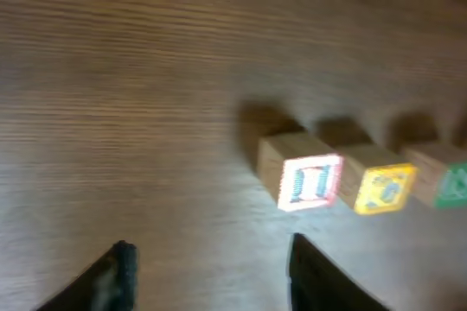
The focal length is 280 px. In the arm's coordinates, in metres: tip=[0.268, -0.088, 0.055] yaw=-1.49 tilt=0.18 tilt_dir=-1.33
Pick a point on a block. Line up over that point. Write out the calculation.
Block: at (299, 162)
Going straight down, the gripper lands at: (180, 166)
Gap right in the picture ≈ 0.056 m
Gap up in the picture ≈ 0.012 m
Picture right, in the arm's axes = (cos(yaw), sin(yaw)) = (cos(-1.49), sin(-1.49)) = (0.081, -0.997)
Picture up, in the arm's axes = (-sin(yaw), cos(yaw)) = (0.997, 0.081)
Move = gap right * picture right + gap up * picture up = 0.056 * (0.081, -0.997) + 0.012 * (0.997, 0.081) = (0.017, -0.055) m
Goal = tip + move = (0.268, -0.088) + (0.017, -0.055) = (0.285, -0.143) m
Length of the move = sqrt(0.017^2 + (-0.055)^2) = 0.058 m
Lined up already (within 0.02 m)? 0.058 >= 0.02, so no
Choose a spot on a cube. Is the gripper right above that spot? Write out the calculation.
Cube: at (447, 182)
Going straight down, the gripper lands at: (180, 166)
Gap right in the picture ≈ 0.155 m
Gap up in the picture ≈ -0.010 m
Picture right, in the arm's axes = (cos(yaw), sin(yaw)) = (cos(-1.49), sin(-1.49)) = (0.081, -0.997)
Picture up, in the arm's axes = (-sin(yaw), cos(yaw)) = (0.997, 0.081)
Move = gap right * picture right + gap up * picture up = 0.155 * (0.081, -0.997) + (-0.010) * (0.997, 0.081) = (0.003, -0.155) m
Goal = tip + move = (0.268, -0.088) + (0.003, -0.155) = (0.271, -0.243) m
Length of the move = sqrt(0.003^2 + (-0.155)^2) = 0.155 m
Lined up (within 0.02 m)? 0.155 >= 0.02, so no
